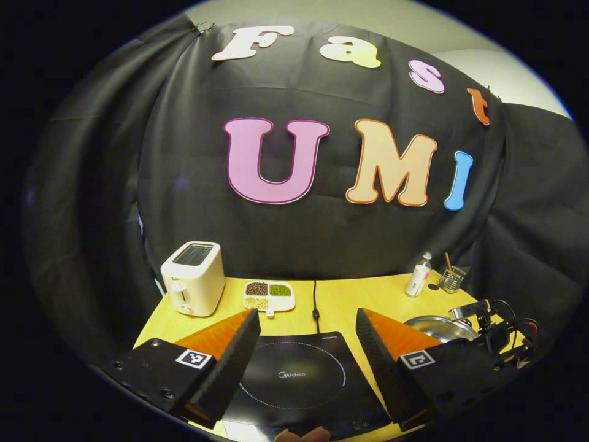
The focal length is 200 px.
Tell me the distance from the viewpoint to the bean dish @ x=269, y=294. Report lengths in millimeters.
I'd estimate 566 millimeters.
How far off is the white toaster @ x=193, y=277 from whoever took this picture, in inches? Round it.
Its depth is about 16 inches.
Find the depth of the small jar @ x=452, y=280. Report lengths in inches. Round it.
It's roughly 21 inches from the lens.
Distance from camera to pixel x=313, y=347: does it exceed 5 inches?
yes
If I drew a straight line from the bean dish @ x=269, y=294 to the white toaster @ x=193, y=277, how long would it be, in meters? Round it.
Roughly 0.25 meters.
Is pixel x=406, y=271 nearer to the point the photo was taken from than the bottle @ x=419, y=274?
no
